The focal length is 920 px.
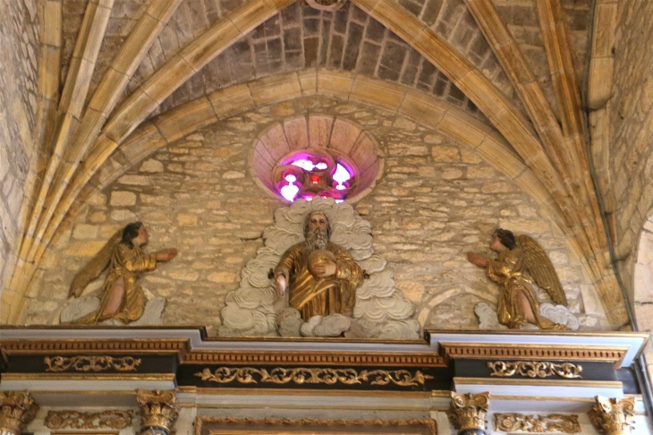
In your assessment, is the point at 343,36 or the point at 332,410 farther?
the point at 343,36

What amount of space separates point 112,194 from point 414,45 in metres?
3.36

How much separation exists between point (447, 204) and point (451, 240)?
43 centimetres

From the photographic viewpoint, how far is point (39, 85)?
851 cm

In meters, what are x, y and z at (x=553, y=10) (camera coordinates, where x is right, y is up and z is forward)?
(2.17, 1.98, 8.78)

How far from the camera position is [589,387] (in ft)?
24.1

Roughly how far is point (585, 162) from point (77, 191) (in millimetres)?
4785

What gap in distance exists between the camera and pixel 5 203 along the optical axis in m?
7.80

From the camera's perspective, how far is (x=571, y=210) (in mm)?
8609

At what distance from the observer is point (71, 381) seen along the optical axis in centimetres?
728

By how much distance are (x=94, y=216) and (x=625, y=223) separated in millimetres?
4863

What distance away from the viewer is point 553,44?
8828 millimetres

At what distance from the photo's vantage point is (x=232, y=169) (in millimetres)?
9102

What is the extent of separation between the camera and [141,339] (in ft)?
24.2

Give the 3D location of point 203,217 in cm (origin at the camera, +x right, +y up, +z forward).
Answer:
(-116, 0, 867)

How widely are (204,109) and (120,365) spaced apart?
10.4 feet

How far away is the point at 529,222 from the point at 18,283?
4700mm

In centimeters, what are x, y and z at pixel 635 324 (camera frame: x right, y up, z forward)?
(262, -91, 779)

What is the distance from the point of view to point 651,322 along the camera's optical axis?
7.80 meters

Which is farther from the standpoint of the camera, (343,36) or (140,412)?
(343,36)

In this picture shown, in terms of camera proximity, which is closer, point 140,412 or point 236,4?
point 140,412
